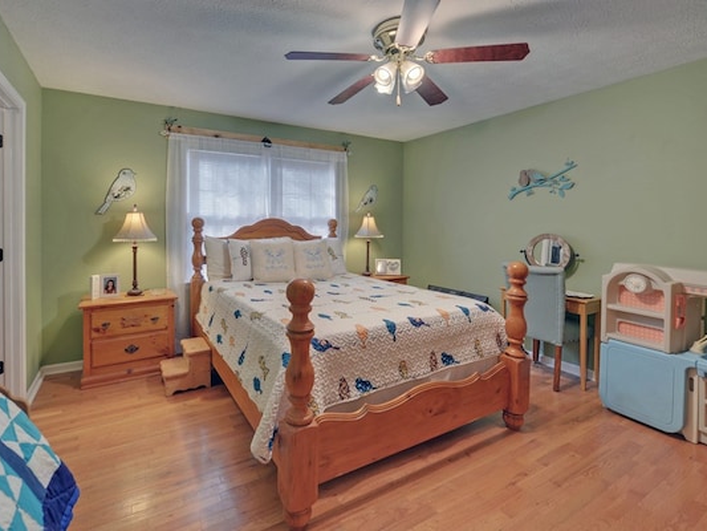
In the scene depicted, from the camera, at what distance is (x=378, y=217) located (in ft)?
16.1

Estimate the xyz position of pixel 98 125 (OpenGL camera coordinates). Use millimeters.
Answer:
(-2207, 1210, -3223)

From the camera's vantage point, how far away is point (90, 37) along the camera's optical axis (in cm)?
225

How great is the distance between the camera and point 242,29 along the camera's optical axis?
7.16 ft

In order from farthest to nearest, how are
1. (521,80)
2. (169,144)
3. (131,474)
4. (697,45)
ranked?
(169,144) > (521,80) > (697,45) > (131,474)

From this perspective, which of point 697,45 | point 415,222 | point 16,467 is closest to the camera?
point 16,467

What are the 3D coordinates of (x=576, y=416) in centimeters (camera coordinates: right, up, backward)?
(149, -101, -266)

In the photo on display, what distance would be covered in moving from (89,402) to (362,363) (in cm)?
212

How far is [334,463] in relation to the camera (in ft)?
5.67

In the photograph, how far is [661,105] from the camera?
2.84 m

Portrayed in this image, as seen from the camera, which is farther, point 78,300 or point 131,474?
point 78,300

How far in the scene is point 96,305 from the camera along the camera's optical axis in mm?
2828

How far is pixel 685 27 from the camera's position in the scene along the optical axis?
224cm

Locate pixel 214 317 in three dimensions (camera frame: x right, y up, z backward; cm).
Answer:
(-108, -40, -291)

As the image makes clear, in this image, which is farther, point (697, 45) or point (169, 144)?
point (169, 144)

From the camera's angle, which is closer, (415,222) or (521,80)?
(521,80)

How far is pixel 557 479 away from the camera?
1967 millimetres

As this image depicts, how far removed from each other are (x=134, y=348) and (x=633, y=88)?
4354mm

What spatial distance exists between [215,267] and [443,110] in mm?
2591

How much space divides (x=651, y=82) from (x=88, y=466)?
4.34 m

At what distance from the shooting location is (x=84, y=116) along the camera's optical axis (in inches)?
124

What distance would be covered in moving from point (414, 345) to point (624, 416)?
1.71 metres

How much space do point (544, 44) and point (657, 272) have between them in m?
1.60
